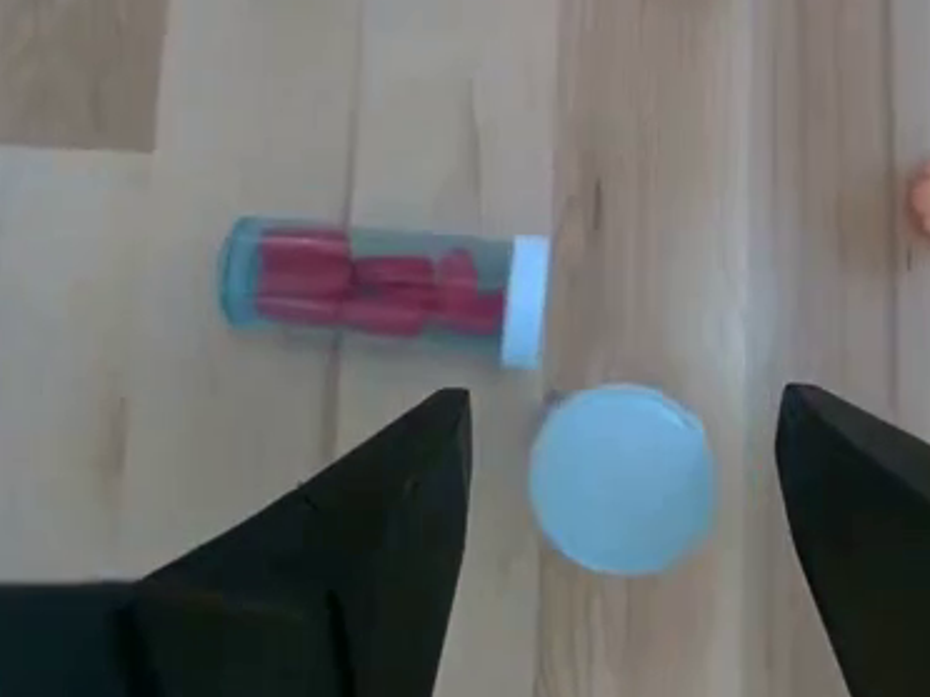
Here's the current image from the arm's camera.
**If you packed items into a bag while scanning the picture left to right, would the fallen bottle @ (386, 286) go in after the standing bottle @ (618, 478)?**
No

**Sweeping a sheet leftward across the whole view, which ends up covered first: the fallen bottle @ (386, 286) or the standing bottle @ (618, 478)?**
The standing bottle

**With image rows numbered from the top starting at zero, is the row number of the fallen bottle @ (386, 286) larger than that of the standing bottle @ (618, 478)?**
No

**Which of the fallen bottle @ (386, 286) or the standing bottle @ (618, 478) could a straight wire from the camera reach using the shorter length?**
The standing bottle

